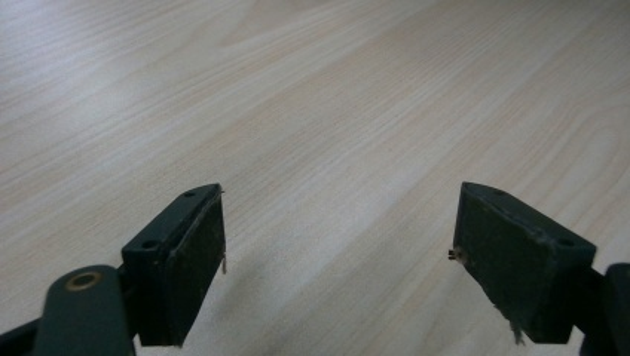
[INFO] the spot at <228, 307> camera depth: 0.111 m.
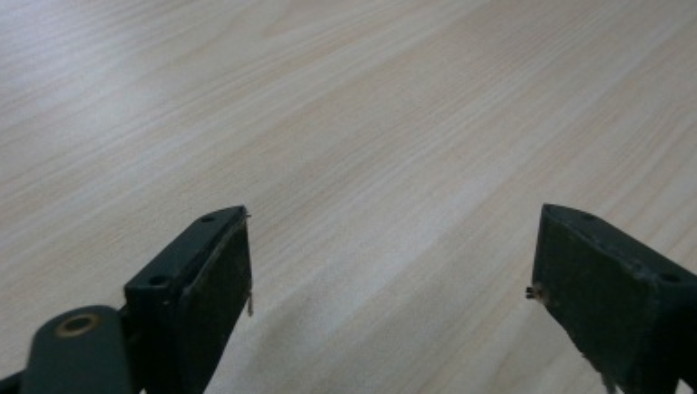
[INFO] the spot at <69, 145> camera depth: 0.158 m.
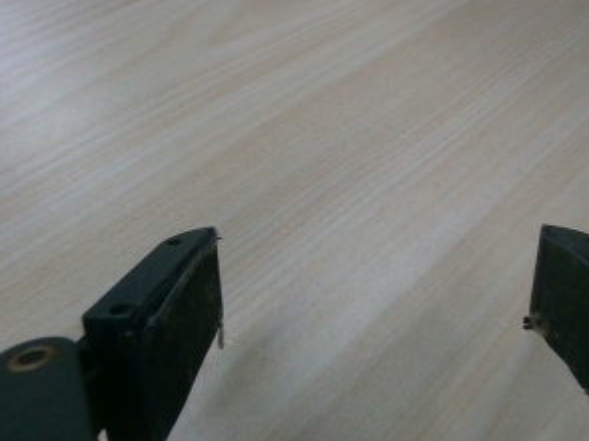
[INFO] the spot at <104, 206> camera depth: 0.148 m.
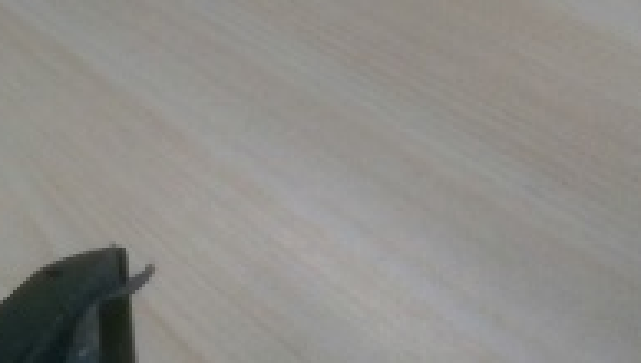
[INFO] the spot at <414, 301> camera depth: 0.143 m.
